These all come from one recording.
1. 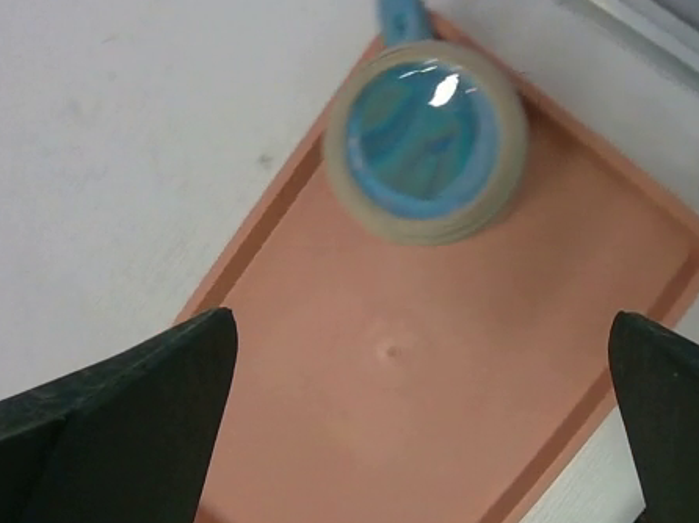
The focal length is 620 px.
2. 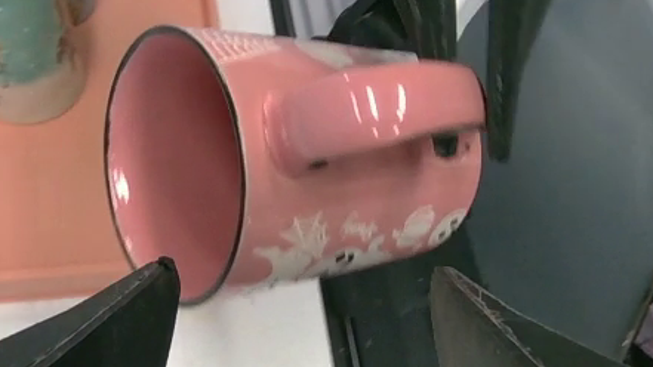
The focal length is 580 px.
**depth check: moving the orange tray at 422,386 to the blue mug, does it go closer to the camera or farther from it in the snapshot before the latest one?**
closer

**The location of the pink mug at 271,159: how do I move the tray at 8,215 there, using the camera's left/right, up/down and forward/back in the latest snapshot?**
22.2 cm right, 1.6 cm up, 28.7 cm back

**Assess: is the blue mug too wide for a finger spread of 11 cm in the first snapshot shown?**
nope

